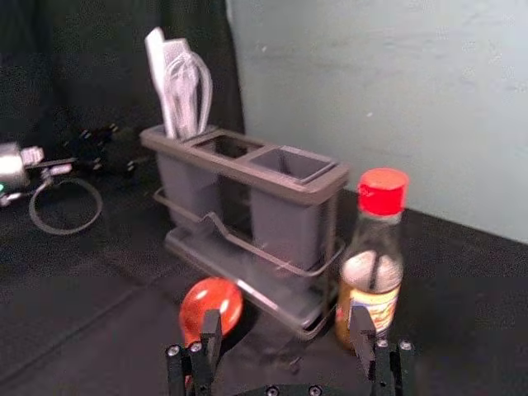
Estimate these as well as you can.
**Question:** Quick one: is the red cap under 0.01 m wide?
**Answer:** nope

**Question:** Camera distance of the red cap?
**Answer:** about 0.215 m

